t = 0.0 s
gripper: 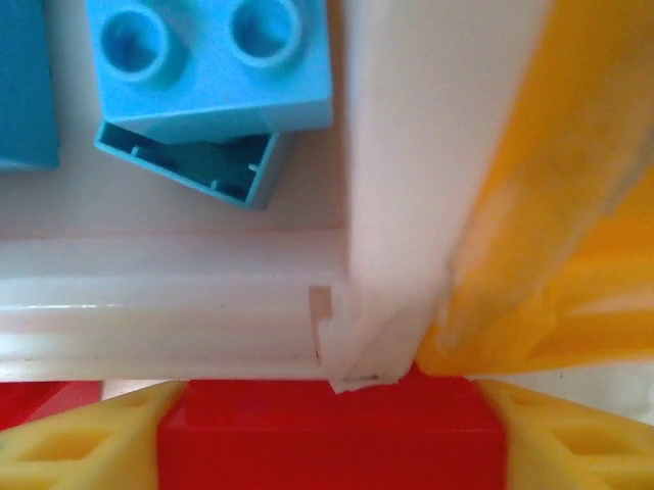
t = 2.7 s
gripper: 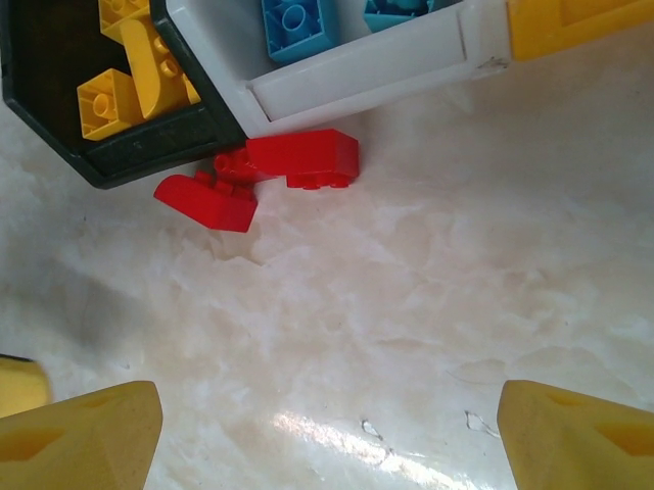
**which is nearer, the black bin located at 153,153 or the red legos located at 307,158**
The nearer one is the red legos.

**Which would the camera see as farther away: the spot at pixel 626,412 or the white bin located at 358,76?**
That's the white bin located at 358,76.

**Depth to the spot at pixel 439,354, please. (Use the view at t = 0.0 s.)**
Its depth is about 6.1 cm.

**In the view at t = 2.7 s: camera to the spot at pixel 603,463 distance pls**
Close to 6.1 cm.

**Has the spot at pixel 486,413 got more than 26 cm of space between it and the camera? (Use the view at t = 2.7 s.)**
no

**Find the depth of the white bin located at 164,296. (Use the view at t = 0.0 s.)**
Roughly 5.9 cm from the viewpoint.

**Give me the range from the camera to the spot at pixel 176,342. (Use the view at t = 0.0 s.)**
Roughly 6.6 cm.

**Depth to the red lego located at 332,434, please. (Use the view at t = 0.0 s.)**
It's about 7.3 cm away.

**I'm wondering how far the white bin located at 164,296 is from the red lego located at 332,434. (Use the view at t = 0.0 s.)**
Best guess: 3.9 cm.

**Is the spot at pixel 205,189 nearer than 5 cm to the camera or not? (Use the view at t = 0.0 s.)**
no

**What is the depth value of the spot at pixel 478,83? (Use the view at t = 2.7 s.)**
It's 18.3 cm away.

